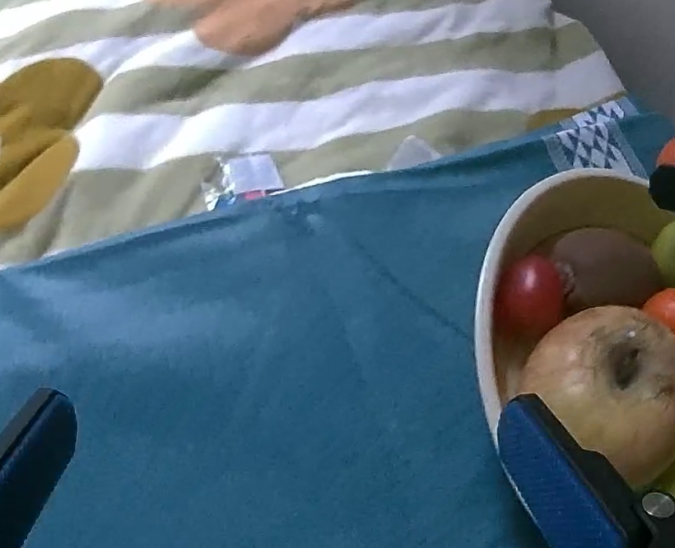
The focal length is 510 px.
Point (x=607, y=113) is it farther from camera than point (x=524, y=224)? (yes/no) Answer: Yes
Point (x=499, y=512) is it farther from camera than point (x=321, y=95)? (yes/no) Answer: No
Point (x=168, y=334) is it farther from camera than point (x=58, y=138)? (yes/no) Answer: No
Say the depth of point (x=437, y=132). [inches] Answer: Around 20.1 inches
Point (x=607, y=113) and point (x=58, y=138): distance (inches)? Answer: Around 19.9 inches
